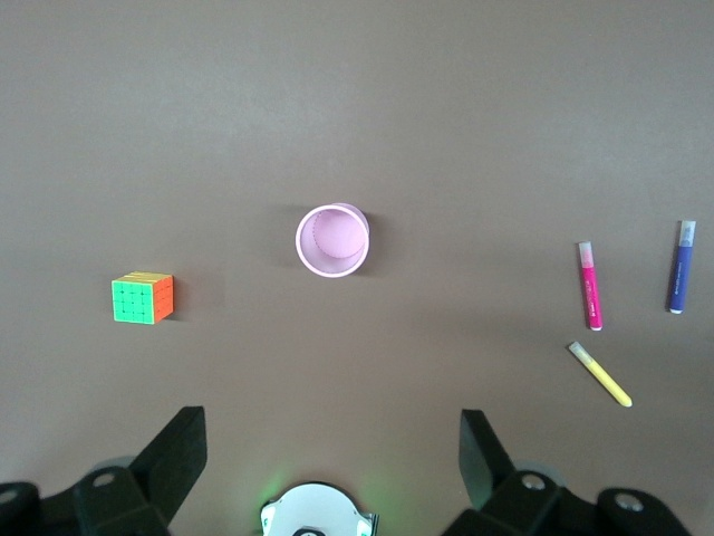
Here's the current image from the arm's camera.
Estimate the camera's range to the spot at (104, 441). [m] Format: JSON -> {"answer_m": 0.73}
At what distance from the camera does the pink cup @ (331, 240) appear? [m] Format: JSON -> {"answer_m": 0.62}
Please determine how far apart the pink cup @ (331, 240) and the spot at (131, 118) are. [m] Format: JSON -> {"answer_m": 0.33}
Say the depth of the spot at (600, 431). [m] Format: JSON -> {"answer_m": 0.66}
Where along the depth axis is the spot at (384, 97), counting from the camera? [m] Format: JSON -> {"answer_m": 0.58}
